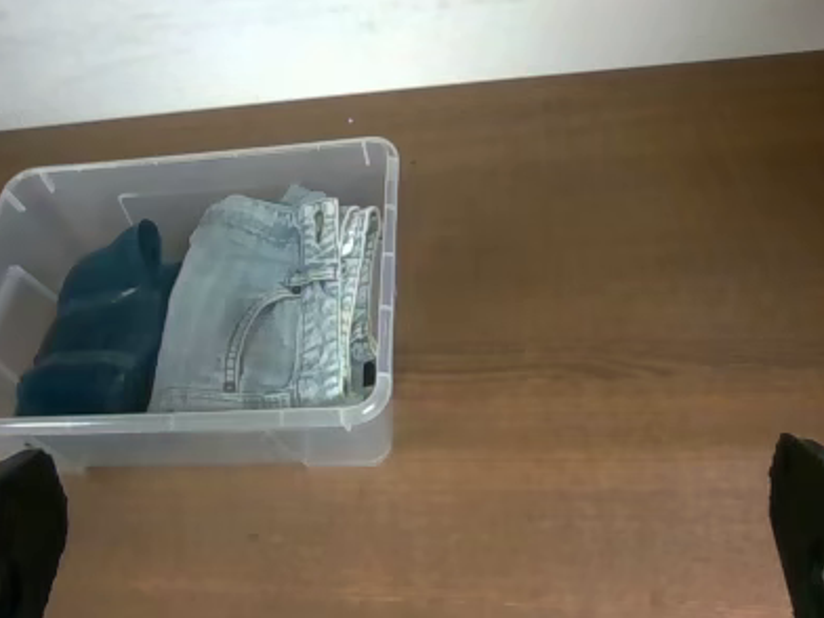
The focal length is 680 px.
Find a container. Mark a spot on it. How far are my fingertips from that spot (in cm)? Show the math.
Where the fingertips would meet: pixel (385, 488), depth: about 9.5 cm
Container: pixel (64, 209), depth: about 70.1 cm
Ahead = object depth - fingertip depth = 70.1 - 9.5 = 60.6 cm
Right of the fingertips: about -33.2 cm
Down from the fingertips: about -6.4 cm
Total distance = sqrt(ahead^2 + right^2 + down^2) = sqrt(60.6^2 + (-33.2)^2 + (-6.4)^2) = 69.4 cm
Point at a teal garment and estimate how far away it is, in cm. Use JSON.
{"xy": [91, 375], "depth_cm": 59.6}
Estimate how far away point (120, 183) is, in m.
0.679
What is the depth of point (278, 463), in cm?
58.8
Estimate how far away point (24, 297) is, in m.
0.651
